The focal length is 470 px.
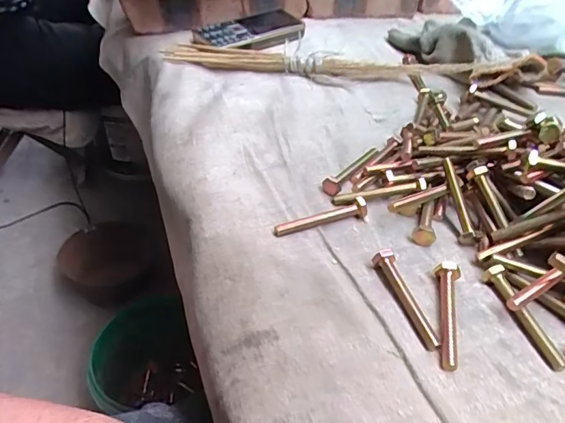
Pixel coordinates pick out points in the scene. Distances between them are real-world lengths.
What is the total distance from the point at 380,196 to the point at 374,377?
0.142 m

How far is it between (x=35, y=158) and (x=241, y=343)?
1.111 metres

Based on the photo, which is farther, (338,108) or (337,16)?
(337,16)

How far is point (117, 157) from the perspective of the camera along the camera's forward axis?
1.183m

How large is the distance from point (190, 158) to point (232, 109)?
8.0cm

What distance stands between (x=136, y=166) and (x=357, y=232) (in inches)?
38.73

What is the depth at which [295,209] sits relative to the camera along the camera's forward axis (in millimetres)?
329

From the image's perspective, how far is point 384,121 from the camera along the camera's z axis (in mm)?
423

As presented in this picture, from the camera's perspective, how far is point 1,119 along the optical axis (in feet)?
3.145

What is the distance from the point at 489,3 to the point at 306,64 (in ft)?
0.896

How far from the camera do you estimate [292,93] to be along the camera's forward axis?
450 millimetres

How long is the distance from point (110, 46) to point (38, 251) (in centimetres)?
58.4

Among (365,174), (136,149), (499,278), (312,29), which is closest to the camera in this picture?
(499,278)

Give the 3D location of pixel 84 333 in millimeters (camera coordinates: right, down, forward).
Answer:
(-368, 227, 867)

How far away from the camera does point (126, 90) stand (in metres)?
0.570

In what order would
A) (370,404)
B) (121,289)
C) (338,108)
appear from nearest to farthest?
(370,404)
(338,108)
(121,289)

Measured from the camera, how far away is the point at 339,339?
0.247 meters

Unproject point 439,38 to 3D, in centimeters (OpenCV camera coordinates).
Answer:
(16.4, -18.0, 48.4)

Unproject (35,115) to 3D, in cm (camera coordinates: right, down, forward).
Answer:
(-51.0, -19.8, 96.1)

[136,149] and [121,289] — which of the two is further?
[136,149]

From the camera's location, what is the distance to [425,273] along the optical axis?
0.289 metres

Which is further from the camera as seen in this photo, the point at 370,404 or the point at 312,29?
the point at 312,29

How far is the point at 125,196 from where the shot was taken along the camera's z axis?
1257 millimetres
